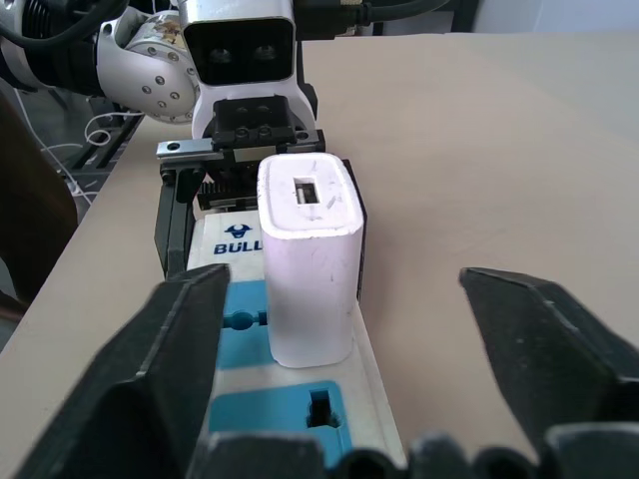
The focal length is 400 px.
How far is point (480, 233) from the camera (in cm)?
22.3
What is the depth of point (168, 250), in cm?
15.7
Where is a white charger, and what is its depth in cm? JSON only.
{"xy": [312, 217], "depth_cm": 9.9}
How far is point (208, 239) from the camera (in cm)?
15.9
